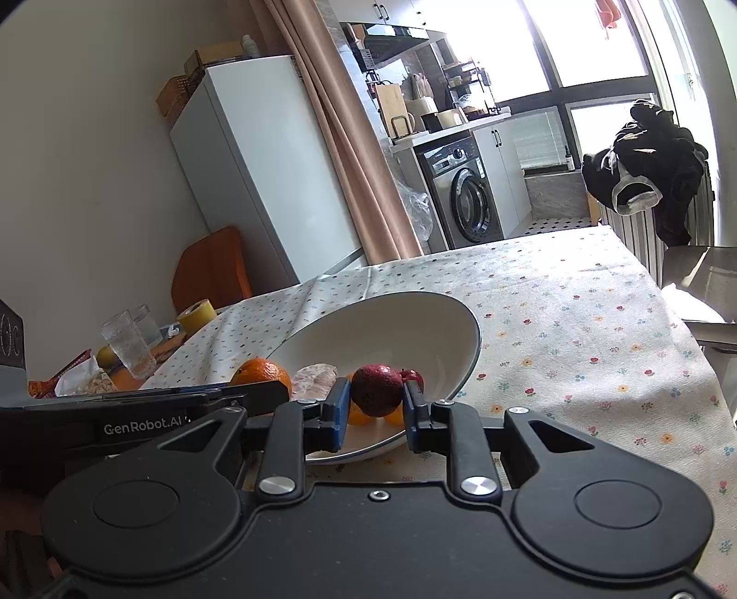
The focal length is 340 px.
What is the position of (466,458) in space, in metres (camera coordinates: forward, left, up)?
(0.066, -0.018, -0.033)

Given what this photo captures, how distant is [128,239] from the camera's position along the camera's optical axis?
3.707ft

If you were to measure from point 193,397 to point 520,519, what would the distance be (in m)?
0.12

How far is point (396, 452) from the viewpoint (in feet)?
0.71

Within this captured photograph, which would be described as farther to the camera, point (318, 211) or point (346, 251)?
point (346, 251)

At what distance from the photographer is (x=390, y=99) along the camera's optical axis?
153.8cm

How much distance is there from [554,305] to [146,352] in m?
0.67

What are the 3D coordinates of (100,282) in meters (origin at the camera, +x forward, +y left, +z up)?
(1.043, 1.121, 0.088)

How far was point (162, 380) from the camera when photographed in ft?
1.54

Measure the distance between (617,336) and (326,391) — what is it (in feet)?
0.80

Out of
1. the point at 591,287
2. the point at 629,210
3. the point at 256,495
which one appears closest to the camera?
the point at 256,495

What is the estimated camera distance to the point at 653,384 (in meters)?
0.17

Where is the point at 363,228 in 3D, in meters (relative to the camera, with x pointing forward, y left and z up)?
(1.309, 0.059, 0.293)

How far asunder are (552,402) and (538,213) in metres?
2.71

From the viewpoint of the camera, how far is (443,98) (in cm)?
242.6

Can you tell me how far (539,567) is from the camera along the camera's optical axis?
0.04m

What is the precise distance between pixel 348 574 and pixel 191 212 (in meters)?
1.61

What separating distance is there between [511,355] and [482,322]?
0.214ft

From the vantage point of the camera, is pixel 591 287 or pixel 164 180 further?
pixel 164 180

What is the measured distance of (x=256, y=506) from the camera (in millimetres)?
51

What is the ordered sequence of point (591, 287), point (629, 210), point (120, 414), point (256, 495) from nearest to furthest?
point (256, 495), point (120, 414), point (591, 287), point (629, 210)

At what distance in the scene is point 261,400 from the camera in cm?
15.2

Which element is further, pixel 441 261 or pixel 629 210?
pixel 629 210
